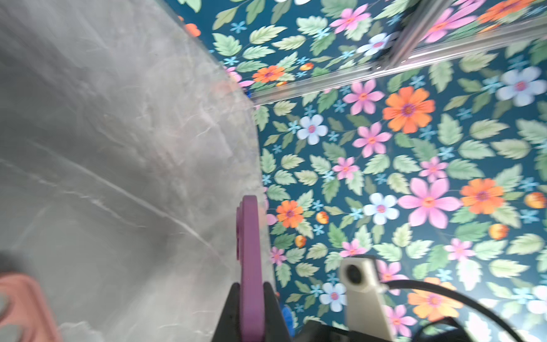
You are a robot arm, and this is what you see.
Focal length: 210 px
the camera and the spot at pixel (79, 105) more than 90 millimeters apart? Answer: yes
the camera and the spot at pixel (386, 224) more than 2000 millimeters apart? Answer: no
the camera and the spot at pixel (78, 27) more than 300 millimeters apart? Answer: no
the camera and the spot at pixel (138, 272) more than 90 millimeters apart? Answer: yes
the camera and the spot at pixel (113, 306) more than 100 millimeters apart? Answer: yes
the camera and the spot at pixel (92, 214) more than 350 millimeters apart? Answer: no
